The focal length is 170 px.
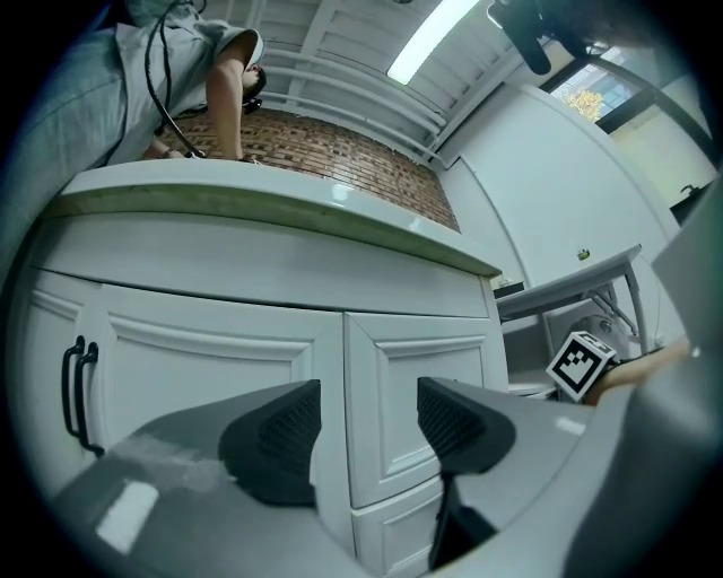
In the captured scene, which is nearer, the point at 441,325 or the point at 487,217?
the point at 441,325

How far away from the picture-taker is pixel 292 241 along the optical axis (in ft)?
0.587

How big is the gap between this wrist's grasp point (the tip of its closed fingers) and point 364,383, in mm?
62

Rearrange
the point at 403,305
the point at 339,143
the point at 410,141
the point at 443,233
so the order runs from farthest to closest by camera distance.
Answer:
the point at 410,141 > the point at 339,143 > the point at 443,233 > the point at 403,305

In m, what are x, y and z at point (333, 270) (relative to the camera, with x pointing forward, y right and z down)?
(0.189, -0.035, -0.023)

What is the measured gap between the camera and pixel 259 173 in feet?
0.466

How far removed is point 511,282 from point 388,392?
97.7cm

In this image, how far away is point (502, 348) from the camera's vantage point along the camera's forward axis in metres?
0.284

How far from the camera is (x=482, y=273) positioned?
12.71 inches

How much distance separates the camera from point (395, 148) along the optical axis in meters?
1.442

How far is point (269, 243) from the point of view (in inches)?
6.57

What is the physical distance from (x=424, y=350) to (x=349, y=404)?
110mm

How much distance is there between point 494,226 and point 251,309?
1.496m

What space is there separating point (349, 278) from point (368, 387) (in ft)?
0.394

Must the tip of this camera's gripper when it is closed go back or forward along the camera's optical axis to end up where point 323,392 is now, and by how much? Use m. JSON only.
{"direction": "forward", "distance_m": 0.031}

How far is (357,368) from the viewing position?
16.0 cm

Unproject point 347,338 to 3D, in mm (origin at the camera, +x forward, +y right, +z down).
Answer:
(166, -18, 47)

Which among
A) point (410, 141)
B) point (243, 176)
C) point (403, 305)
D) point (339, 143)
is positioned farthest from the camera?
point (410, 141)

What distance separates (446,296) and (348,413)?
0.709ft

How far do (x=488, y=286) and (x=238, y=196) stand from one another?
45.0 centimetres

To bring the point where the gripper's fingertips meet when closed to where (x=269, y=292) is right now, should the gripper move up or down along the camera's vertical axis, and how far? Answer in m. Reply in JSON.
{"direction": "up", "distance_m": 0.051}

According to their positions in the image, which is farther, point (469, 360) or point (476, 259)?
point (476, 259)

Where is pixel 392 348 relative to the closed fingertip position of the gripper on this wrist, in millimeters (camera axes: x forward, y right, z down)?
(71, 22, 10)

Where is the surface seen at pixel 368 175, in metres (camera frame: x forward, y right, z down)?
(1.073, 0.027, -0.819)

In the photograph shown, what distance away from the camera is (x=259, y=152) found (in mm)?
759

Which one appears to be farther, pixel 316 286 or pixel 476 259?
pixel 476 259

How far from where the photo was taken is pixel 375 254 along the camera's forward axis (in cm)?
22.2
